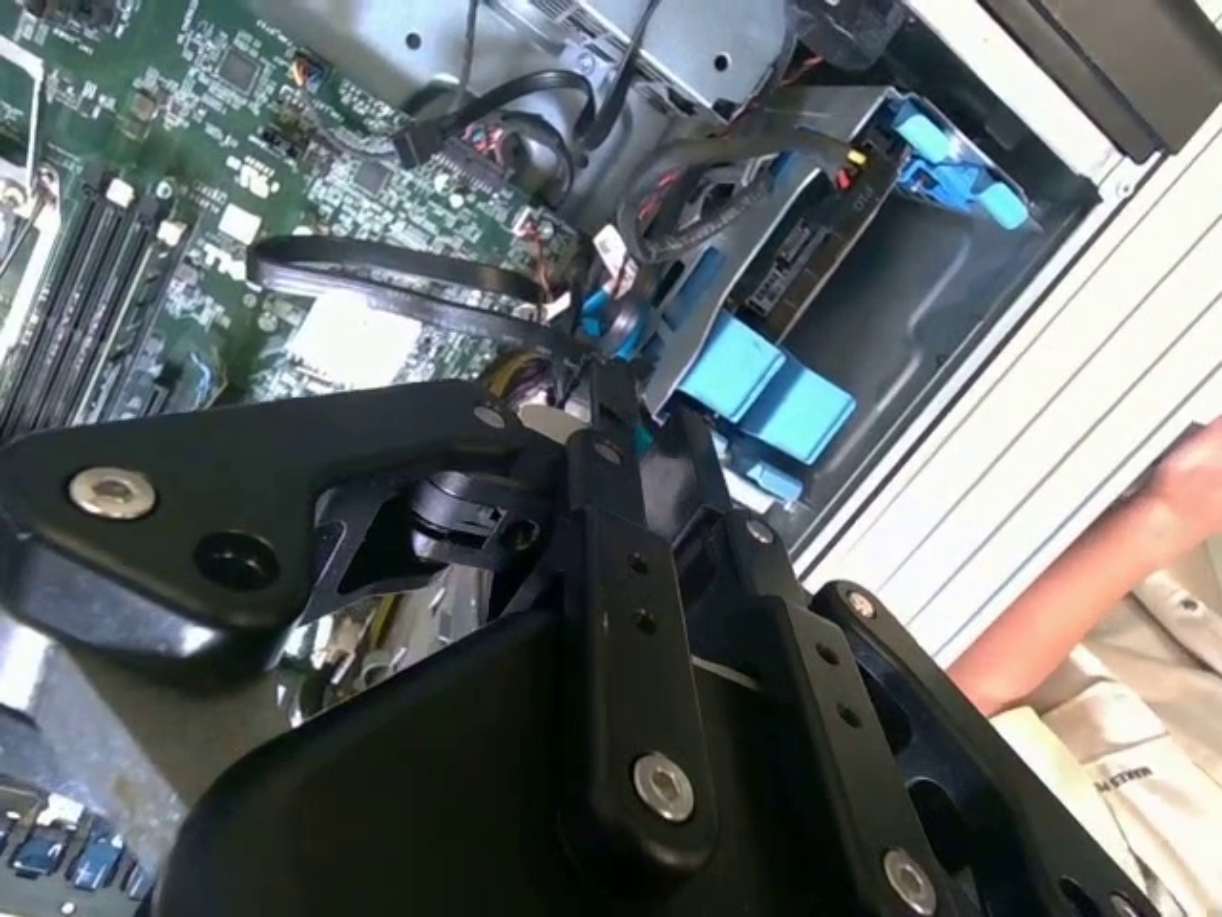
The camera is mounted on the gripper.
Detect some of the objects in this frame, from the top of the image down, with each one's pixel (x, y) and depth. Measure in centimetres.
1. black cable: [510, 92]; 29.7 cm
2. black cable: [611, 109]; 24.3 cm
3. green motherboard: [203, 111]; 29.0 cm
4. black cable: [535, 128]; 30.5 cm
5. blue plastic latch: [944, 169]; 23.0 cm
6. black cable: [583, 260]; 32.9 cm
7. black cable: [426, 308]; 17.4 cm
8. blue plastic latch: [736, 363]; 22.5 cm
9. blue plastic latch: [800, 411]; 23.5 cm
10. blue plastic latch: [772, 480]; 24.1 cm

